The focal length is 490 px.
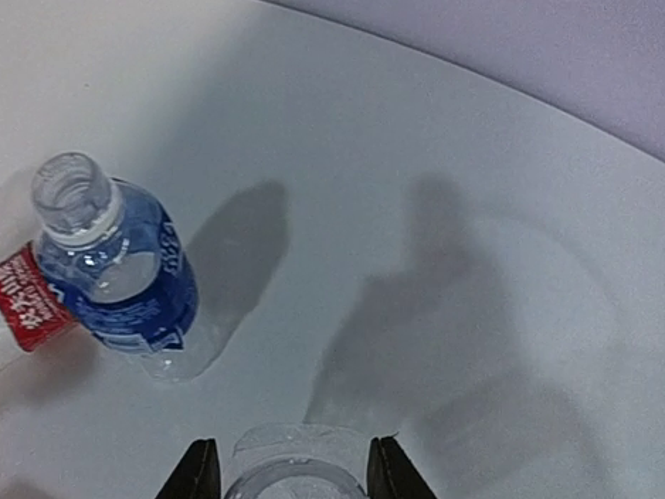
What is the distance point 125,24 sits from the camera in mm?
473

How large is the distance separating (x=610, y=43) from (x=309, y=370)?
1.397 feet

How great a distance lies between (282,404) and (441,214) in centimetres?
20.6

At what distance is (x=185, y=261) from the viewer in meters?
0.214

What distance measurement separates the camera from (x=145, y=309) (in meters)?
0.183

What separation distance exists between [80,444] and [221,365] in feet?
0.389

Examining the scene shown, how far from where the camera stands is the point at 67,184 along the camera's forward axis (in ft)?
0.481

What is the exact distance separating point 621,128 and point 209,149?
1.514ft

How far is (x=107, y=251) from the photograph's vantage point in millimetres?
163

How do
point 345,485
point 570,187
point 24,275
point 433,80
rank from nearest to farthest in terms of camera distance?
point 345,485
point 24,275
point 570,187
point 433,80

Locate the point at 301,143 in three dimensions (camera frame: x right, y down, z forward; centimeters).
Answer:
(-2.7, -9.4, 42.4)

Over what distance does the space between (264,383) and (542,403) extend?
8.48 inches

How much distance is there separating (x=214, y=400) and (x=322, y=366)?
80 millimetres

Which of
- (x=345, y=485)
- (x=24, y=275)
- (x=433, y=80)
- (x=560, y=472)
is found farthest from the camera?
(x=433, y=80)

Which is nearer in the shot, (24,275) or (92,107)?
(24,275)

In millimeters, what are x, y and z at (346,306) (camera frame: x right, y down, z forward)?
(11, 43, 362)

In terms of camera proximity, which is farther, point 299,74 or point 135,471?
point 299,74

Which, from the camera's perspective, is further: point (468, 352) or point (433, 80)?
point (433, 80)

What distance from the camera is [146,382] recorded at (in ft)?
1.034

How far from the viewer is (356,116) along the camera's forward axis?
0.447m

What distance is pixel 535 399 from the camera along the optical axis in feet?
1.142

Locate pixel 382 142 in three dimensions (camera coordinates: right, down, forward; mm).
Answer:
(46, -98, 438)

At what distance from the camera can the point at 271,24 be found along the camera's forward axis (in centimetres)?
49.6
